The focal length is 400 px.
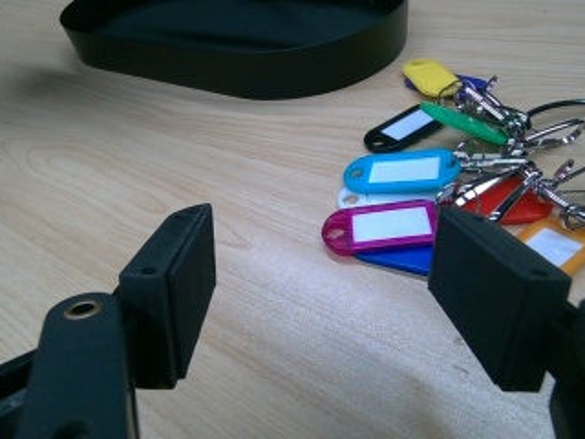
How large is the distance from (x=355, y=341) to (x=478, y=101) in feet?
0.42

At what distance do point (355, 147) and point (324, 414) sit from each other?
126mm

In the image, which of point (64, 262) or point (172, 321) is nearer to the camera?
point (172, 321)

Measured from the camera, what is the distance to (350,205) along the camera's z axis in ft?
0.55

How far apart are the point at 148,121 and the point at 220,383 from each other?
0.18 metres

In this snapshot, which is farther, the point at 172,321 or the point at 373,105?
the point at 373,105

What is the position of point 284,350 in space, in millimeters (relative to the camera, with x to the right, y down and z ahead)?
(-3, 43, 131)

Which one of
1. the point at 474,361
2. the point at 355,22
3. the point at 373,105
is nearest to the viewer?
the point at 474,361

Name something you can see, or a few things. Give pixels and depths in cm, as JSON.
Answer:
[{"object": "tags", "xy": [401, 172], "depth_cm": 16.5}]

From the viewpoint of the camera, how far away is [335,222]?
15.9 cm

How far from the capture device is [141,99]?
0.27 m

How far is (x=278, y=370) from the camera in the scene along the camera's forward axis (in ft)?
0.42

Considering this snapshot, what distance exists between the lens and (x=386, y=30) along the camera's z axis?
23.0 centimetres

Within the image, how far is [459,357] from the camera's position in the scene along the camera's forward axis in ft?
0.40

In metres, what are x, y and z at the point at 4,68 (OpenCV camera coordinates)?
(-0.251, -0.132, 0.342)

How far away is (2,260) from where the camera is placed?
0.18 meters

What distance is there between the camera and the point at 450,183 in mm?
152

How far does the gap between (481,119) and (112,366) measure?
7.24 inches
